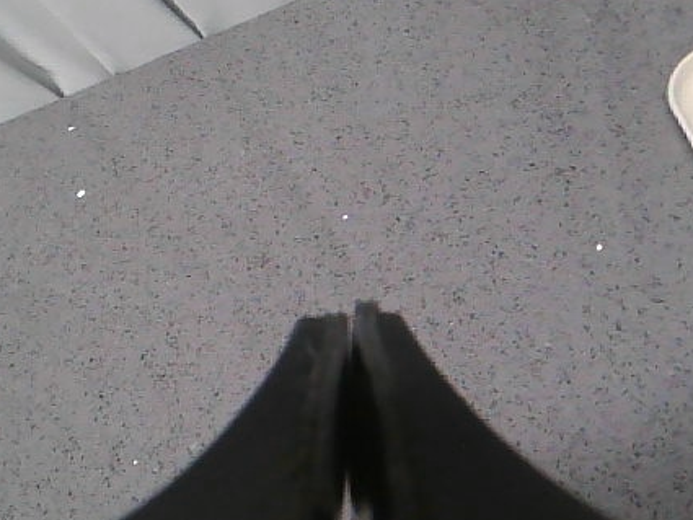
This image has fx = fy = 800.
Relative to the camera, pixel (380, 92) is deeper than pixel (690, 224) by 12.8 cm.
Relative to the camera, pixel (499, 69) is deeper than pixel (602, 352) by 11.0 cm.
Relative to the camera, pixel (123, 180) is deeper than pixel (431, 440) by 52.6 cm.
The picture puts pixel (247, 28) at a depth of 63.7 cm.
distance from pixel (247, 28) to pixel (123, 180) is roughly 15.8 cm
Pixel (602, 352) and pixel (690, 224) are 8.4 cm apart.
